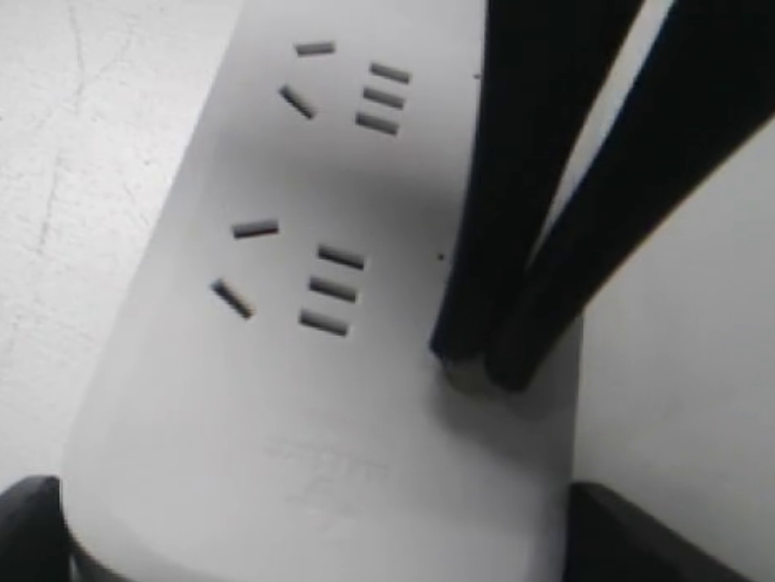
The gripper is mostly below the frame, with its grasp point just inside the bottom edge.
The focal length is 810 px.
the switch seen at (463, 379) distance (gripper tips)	3.7 centimeters
